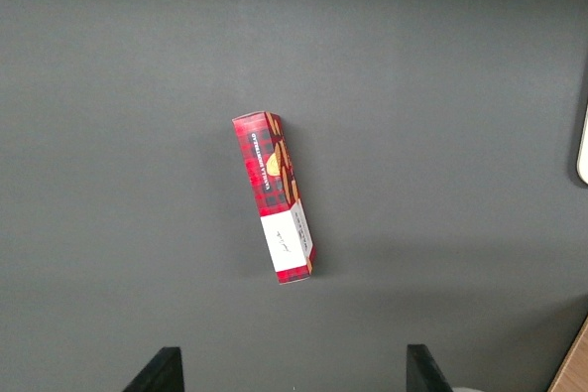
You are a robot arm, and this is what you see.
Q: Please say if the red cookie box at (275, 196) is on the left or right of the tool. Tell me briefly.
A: Left, no doubt.
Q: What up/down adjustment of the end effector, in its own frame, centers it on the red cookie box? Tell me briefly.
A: Target offset 3.5 centimeters up.
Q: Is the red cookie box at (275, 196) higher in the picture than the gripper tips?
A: Yes.
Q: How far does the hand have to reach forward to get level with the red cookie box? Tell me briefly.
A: 32.3 centimeters more.
